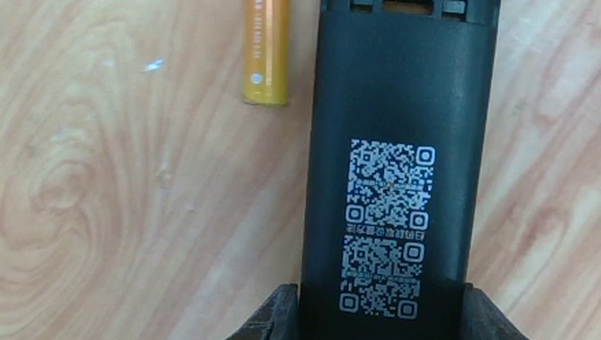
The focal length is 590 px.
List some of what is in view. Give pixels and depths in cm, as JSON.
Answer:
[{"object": "black remote control", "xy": [387, 169], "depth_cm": 12.9}]

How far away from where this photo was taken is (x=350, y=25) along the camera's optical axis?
0.128m

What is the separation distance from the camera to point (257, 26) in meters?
0.138

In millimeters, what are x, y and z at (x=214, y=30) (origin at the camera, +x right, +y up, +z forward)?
(-19, 33, 148)

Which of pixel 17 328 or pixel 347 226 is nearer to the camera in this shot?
pixel 347 226

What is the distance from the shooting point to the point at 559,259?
146 mm

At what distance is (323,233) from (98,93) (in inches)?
2.59

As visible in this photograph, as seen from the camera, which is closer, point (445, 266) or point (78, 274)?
point (445, 266)

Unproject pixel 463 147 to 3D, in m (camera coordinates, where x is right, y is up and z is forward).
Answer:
(0.035, 0.005, 0.126)

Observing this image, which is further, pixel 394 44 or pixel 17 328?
pixel 17 328

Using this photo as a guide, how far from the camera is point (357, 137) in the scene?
0.129 metres

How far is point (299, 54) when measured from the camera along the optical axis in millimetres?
147

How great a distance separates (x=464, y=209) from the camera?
12.8 cm

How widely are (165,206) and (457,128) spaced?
7.6 cm

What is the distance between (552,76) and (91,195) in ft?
0.388

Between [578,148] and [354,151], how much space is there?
0.059m

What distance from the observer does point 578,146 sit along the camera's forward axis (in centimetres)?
14.2

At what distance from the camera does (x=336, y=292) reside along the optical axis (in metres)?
0.132
